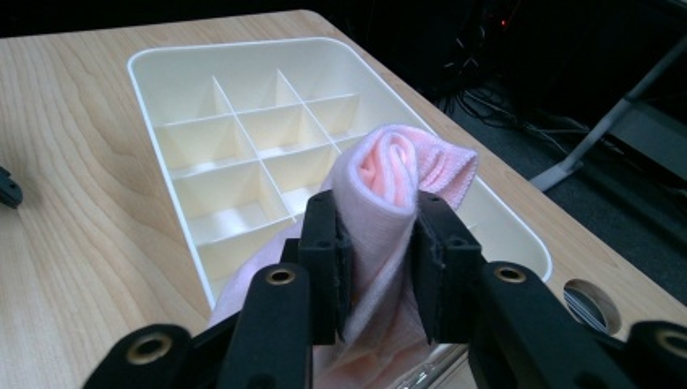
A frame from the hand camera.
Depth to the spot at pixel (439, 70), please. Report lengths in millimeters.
Approximately 1592 millimeters.
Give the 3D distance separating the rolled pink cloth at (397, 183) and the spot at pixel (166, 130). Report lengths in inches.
Approximately 9.3 inches.
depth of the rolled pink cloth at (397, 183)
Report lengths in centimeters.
Approximately 9.0 centimeters.
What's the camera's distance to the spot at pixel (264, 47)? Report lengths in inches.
Approximately 12.7 inches.
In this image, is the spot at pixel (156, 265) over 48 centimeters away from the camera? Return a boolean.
False
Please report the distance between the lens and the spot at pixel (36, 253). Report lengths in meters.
Approximately 0.234 meters.
